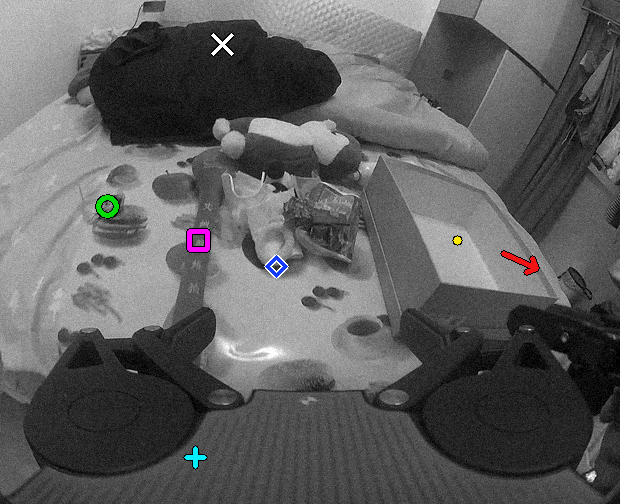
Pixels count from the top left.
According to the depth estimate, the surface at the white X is 60 cm from the camera.
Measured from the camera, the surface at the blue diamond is 43 cm away.
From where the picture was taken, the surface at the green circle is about 38 cm away.
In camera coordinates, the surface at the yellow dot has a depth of 64 cm.
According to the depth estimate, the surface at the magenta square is 38 cm from the camera.
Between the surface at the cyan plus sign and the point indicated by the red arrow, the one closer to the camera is the surface at the cyan plus sign.
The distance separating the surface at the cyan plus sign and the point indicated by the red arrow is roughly 61 cm.
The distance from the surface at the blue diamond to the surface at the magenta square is 12 cm.
